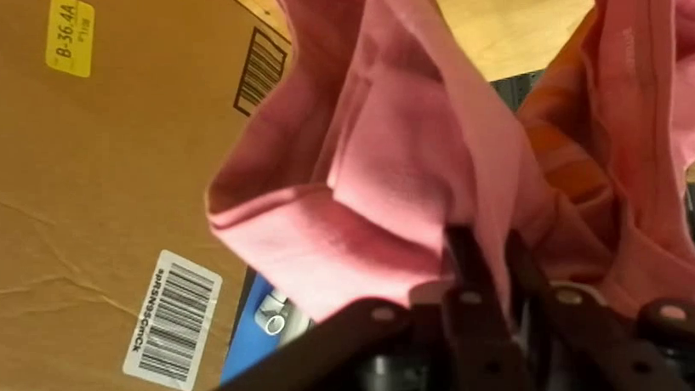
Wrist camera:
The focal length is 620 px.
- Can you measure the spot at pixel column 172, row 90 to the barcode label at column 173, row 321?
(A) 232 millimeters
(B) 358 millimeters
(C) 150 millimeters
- (C)
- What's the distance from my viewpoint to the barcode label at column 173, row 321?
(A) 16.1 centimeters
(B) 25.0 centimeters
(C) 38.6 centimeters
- (C)
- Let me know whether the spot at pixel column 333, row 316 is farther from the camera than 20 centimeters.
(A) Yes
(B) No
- (B)
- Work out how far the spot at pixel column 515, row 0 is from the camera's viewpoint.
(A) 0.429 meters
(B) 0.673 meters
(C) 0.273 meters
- (A)
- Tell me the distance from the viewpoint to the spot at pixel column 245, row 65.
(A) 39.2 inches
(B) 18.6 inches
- (B)
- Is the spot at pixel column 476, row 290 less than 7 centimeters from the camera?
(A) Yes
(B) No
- (B)
